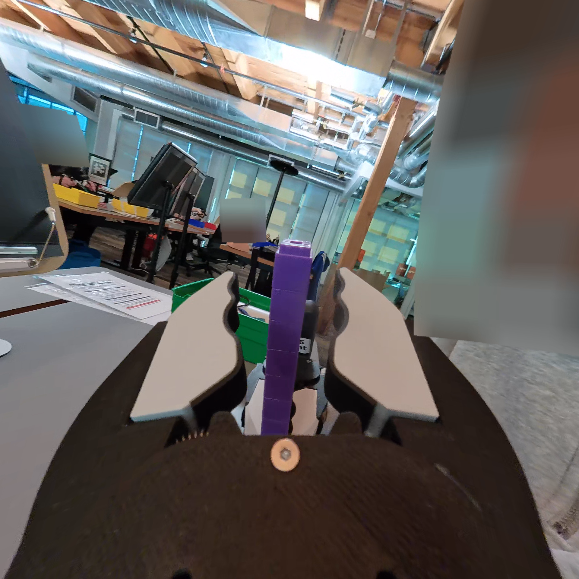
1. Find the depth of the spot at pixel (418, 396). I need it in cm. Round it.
Roughly 6 centimetres.
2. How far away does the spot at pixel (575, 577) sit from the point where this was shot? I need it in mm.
Roughly 145 millimetres.
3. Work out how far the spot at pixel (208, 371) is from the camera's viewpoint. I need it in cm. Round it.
Roughly 7 centimetres.
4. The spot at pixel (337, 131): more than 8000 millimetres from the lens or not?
No.
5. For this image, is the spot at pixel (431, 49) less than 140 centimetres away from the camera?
No.
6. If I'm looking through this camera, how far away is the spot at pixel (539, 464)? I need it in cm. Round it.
Roughly 20 centimetres.
